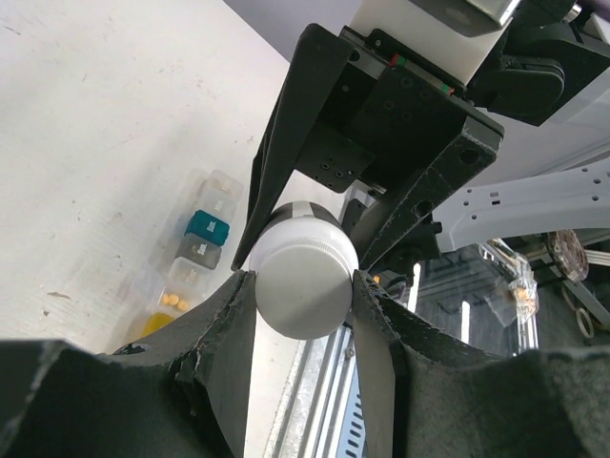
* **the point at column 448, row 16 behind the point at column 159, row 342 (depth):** 5.7 centimetres.
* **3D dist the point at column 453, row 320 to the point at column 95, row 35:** 64.9 centimetres.
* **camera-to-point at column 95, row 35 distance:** 40.7 centimetres.
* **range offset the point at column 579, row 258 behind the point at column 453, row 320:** 114.5 centimetres.
